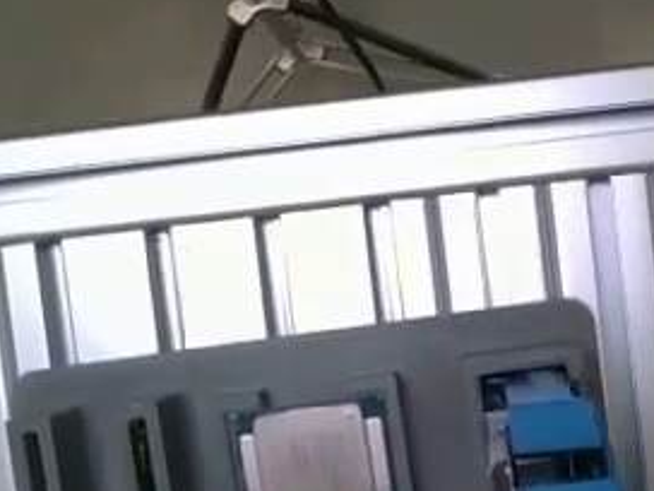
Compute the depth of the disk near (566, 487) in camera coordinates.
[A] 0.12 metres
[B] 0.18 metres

[B] 0.18 metres

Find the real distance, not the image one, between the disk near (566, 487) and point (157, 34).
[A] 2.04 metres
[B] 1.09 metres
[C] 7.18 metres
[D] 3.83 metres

[B] 1.09 metres

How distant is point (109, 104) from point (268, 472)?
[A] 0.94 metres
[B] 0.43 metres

[A] 0.94 metres

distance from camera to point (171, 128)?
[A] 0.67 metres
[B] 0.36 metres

[B] 0.36 metres

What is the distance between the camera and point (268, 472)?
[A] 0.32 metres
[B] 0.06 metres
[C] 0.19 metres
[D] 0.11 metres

[A] 0.32 metres

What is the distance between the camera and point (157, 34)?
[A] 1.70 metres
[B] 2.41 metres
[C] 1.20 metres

[C] 1.20 metres

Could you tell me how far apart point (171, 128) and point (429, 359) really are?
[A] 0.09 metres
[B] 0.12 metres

[B] 0.12 metres

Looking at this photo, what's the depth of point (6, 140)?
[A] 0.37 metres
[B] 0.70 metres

[A] 0.37 metres

